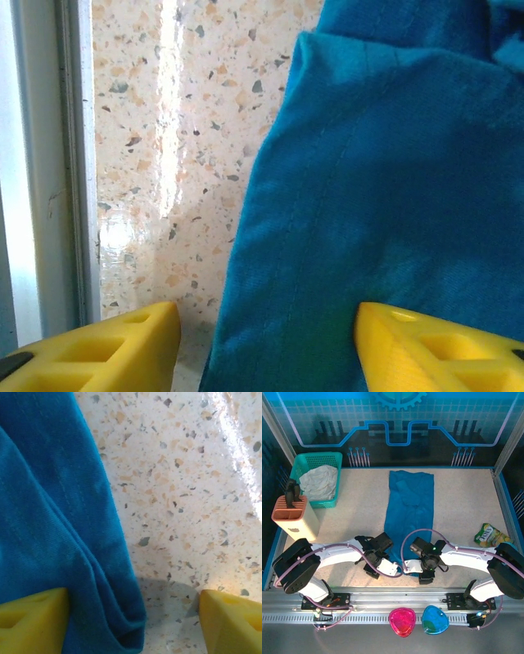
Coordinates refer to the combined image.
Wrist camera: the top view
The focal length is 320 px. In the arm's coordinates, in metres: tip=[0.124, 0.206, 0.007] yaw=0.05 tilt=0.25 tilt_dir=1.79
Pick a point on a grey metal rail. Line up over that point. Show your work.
Grey metal rail: pixel (41, 163)
Where the gripper would land: (268, 318)
Offset right in the picture ≈ -0.064 m
Offset up in the picture ≈ 0.044 m
Picture right, in the arm's axes = (cos(yaw), sin(yaw)) = (cos(0.05), sin(0.05)) = (0.999, 0.050)
Picture up, in the arm's axes = (-sin(yaw), cos(yaw)) = (-0.050, 0.999)
Move = offset right × picture right + offset up × picture up = -0.064 × (0.999, 0.050) + 0.044 × (-0.050, 0.999) = (-0.066, 0.041) m
New position = tip + move = (0.124, 0.206) + (-0.066, 0.041) = (0.058, 0.247) m
Distance to move = √((-0.066)² + 0.041²) = 0.078 m
Lined up before moving (within 0.02 m)? 0.078 ≥ 0.02, so no
